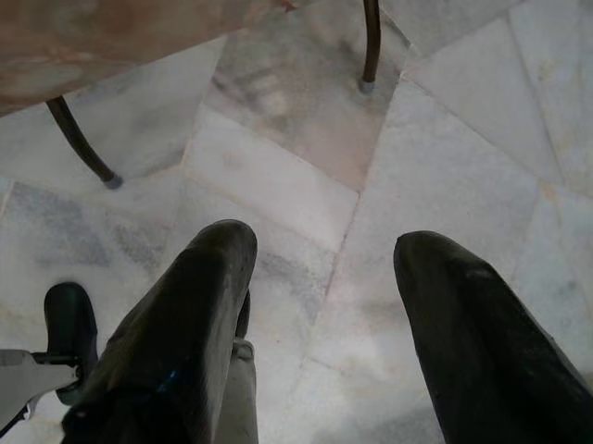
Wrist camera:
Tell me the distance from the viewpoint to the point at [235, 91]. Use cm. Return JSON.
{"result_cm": 65.1}

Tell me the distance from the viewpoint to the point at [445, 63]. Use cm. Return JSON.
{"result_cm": 69.4}

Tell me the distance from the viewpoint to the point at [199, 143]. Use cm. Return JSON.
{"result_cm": 64.2}

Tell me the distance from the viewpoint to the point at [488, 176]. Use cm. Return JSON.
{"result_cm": 70.2}

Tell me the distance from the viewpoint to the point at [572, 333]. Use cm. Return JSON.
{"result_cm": 71.6}

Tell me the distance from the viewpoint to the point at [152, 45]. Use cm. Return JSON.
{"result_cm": 35.9}

